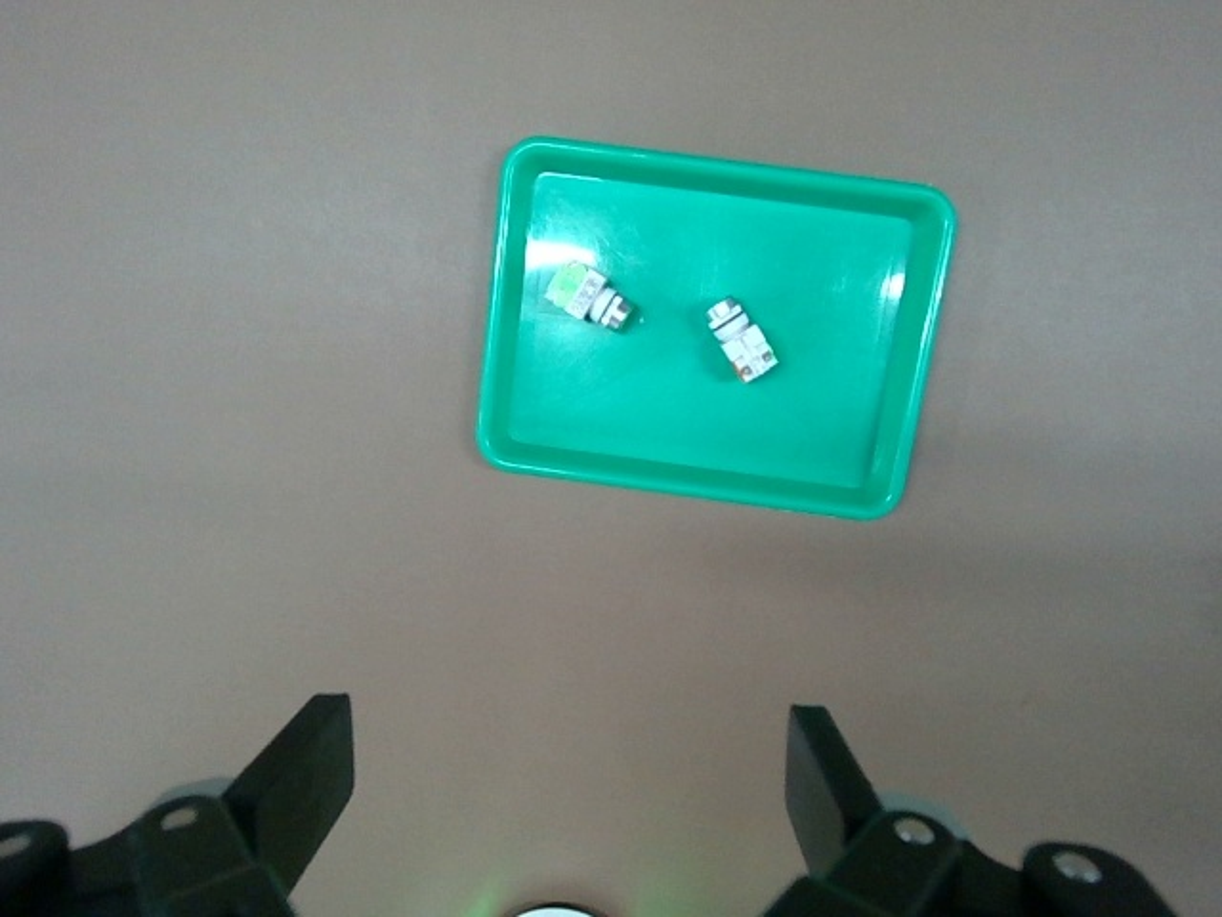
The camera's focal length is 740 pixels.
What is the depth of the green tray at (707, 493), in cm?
56.4
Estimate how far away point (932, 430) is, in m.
0.591
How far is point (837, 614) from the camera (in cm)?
62.3
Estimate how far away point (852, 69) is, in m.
0.543
